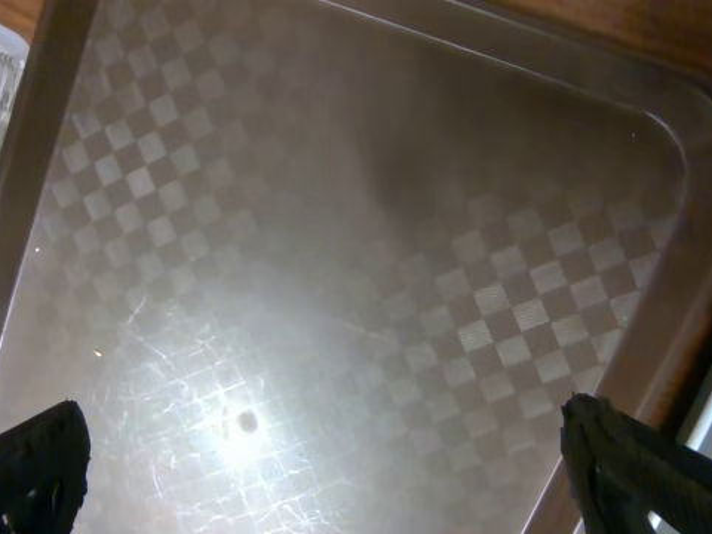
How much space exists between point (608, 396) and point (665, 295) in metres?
0.05

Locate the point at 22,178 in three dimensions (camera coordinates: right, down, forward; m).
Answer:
(-0.160, -0.042, 0.217)

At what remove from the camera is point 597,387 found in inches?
8.53

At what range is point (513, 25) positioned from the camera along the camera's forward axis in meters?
0.20

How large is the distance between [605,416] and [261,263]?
0.534 feet

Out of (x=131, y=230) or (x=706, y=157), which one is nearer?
(x=706, y=157)

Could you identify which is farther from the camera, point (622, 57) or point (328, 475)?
point (328, 475)

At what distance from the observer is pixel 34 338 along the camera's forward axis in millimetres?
232

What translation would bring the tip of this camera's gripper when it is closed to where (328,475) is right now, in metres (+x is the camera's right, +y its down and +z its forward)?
(-0.005, 0.065, 0.134)

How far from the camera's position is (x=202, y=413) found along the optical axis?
9.06 inches

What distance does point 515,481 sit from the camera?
22.3cm

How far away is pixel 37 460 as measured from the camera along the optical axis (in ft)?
0.25

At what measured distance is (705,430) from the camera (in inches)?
7.11

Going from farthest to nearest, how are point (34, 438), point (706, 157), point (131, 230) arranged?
point (131, 230) > point (706, 157) > point (34, 438)

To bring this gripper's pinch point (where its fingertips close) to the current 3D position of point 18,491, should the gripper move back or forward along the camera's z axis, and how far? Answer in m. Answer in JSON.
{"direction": "back", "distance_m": 0.023}

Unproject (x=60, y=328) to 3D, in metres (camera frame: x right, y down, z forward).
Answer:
(-0.149, 0.031, 0.230)

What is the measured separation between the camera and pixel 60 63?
0.697 ft

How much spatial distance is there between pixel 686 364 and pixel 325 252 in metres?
0.15

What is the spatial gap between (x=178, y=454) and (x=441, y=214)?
0.17 metres

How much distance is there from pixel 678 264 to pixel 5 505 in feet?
0.76

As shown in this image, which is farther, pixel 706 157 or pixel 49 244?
pixel 49 244

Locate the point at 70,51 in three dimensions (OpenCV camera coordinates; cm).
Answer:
(-13.4, -10.1, 21.3)

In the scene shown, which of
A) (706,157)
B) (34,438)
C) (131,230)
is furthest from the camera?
(131,230)

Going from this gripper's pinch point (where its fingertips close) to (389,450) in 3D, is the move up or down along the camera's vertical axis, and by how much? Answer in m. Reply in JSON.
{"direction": "down", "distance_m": 0.051}

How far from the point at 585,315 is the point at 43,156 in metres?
0.26

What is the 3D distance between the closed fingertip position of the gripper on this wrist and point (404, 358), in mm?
130

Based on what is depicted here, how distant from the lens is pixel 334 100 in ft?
0.69
